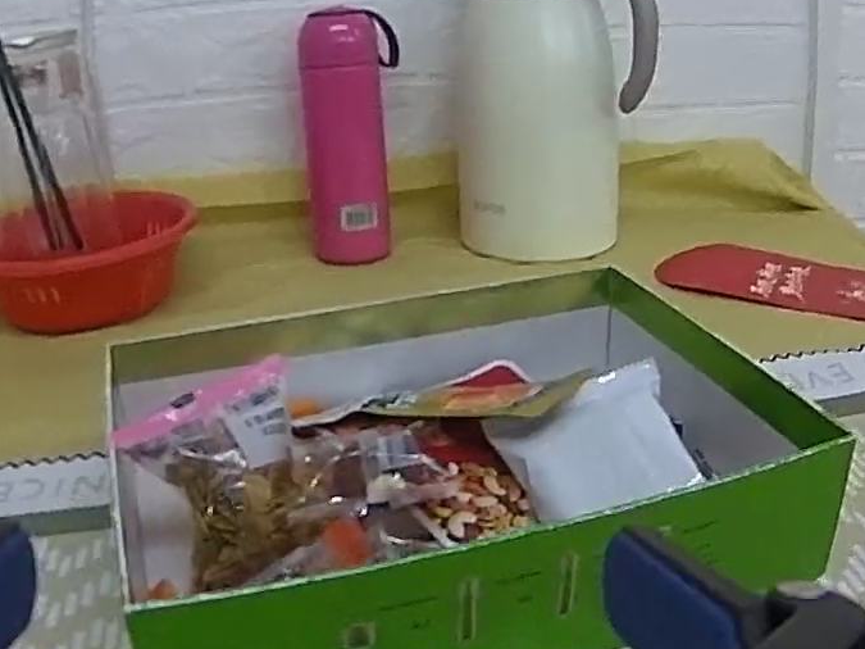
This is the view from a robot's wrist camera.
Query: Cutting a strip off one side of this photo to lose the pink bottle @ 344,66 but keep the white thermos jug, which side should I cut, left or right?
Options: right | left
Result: left
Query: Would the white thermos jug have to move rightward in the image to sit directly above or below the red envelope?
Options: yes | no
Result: yes
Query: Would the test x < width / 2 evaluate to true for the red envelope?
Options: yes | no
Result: no
